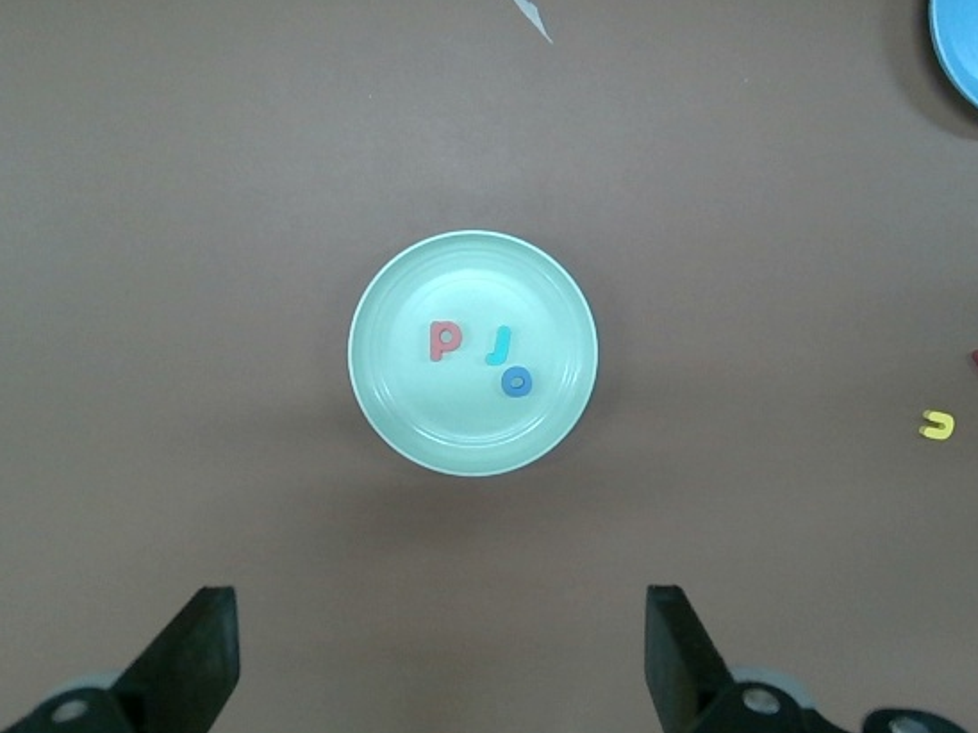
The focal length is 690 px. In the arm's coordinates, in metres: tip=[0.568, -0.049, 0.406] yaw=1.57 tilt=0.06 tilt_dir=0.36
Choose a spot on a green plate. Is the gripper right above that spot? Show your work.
Green plate: pixel (472, 348)
Spot straight below the gripper: (464, 343)
Gap right in the picture: about 0.006 m
Gap up in the picture: about -0.004 m
Picture right, in the arm's axes = (cos(yaw), sin(yaw)) = (cos(1.57), sin(1.57)) = (0.001, 1.000)
Picture up, in the arm's axes = (-sin(yaw), cos(yaw)) = (-1.000, 0.001)
Move = gap right * picture right + gap up * picture up = 0.006 * (0.001, 1.000) + (-0.004) * (-1.000, 0.001) = (0.004, 0.006) m
New position = tip + move = (0.568, -0.049) + (0.004, 0.006) = (0.572, -0.043) m
Length of the move = sqrt(0.004^2 + 0.006^2) = 0.007 m
Lined up (within 0.02 m)? 0.007 < 0.02, so yes
